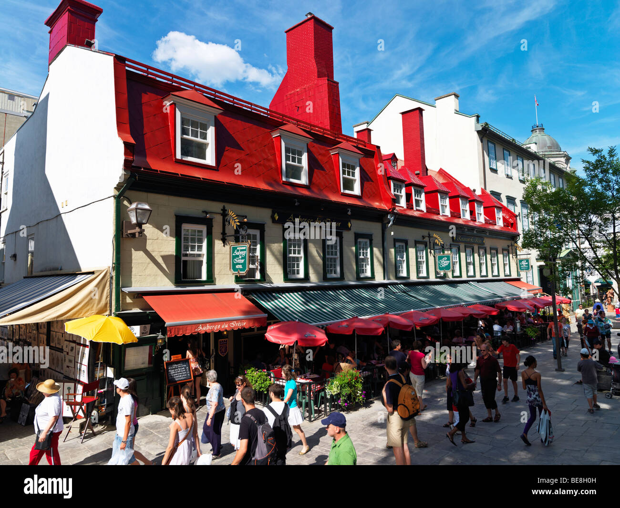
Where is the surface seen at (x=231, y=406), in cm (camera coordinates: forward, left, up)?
(862, 171, -333)

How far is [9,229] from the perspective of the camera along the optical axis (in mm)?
19969

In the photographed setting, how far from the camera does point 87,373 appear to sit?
429 inches

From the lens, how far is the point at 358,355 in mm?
16297

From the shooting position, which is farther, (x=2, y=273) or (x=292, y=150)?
(x=2, y=273)

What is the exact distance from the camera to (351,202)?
17.4 metres

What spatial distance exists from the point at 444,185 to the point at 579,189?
792cm

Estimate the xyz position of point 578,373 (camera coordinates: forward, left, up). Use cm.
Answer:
(1519, -1034, -459)

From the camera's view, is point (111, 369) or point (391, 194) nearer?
point (111, 369)

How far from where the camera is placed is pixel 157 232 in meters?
11.5

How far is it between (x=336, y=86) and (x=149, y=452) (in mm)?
17546

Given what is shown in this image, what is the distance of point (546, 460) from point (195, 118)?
1280 centimetres

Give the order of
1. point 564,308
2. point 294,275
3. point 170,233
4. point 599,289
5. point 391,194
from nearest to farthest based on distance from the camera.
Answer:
point 170,233, point 294,275, point 391,194, point 564,308, point 599,289

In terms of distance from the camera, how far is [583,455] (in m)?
7.70

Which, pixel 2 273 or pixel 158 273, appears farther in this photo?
pixel 2 273

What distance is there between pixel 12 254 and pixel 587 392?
2346cm

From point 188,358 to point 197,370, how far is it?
471 mm

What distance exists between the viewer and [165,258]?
11672mm

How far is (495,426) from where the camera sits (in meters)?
9.65

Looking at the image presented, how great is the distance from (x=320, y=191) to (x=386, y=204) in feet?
14.4

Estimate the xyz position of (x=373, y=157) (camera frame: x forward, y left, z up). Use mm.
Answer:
(20094, -3242, 4930)

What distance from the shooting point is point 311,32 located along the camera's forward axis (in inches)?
765
